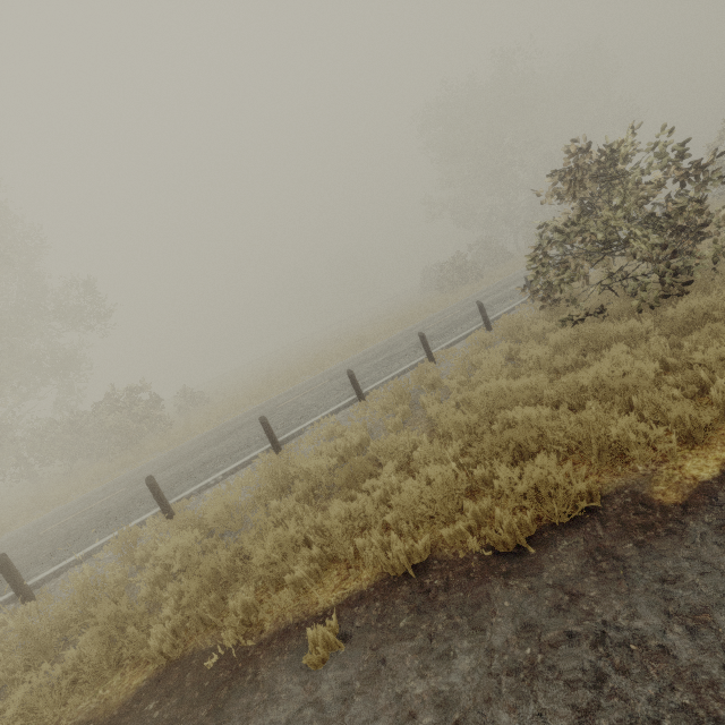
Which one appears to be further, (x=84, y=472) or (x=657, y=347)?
(x=84, y=472)

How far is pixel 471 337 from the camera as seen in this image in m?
9.84

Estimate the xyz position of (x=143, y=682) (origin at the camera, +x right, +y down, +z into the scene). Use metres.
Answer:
(-2.43, 3.55, 4.02)

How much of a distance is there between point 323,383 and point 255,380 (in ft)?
52.9

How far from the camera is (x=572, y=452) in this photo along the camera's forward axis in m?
4.50

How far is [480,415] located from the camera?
620 cm

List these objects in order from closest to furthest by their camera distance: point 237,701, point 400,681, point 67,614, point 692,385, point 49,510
1. point 400,681
2. point 237,701
3. point 692,385
4. point 67,614
5. point 49,510

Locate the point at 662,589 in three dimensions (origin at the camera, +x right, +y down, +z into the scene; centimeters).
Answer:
(230, 174, 278)

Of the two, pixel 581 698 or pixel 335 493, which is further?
pixel 335 493

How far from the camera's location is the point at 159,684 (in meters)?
3.91

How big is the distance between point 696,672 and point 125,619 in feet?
19.0

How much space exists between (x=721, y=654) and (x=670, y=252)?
20.6 ft

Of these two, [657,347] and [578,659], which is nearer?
[578,659]

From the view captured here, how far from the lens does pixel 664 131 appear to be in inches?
251

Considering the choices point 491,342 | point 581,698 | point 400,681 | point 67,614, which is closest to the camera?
point 581,698

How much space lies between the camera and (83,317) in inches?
842

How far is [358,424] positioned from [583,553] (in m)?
4.85

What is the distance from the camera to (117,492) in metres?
11.0

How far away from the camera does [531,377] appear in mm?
6250

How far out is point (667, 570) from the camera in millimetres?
2896

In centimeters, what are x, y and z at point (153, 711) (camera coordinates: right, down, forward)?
(-209, 349, 362)

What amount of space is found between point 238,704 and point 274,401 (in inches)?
464

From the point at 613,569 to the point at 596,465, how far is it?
4.70ft
